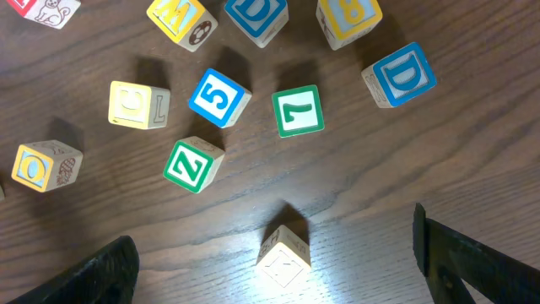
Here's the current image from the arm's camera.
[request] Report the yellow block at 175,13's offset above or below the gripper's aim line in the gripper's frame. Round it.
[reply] 8 cm up
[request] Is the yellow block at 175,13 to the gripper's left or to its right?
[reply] left
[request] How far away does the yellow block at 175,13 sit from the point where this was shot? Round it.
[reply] 18 cm
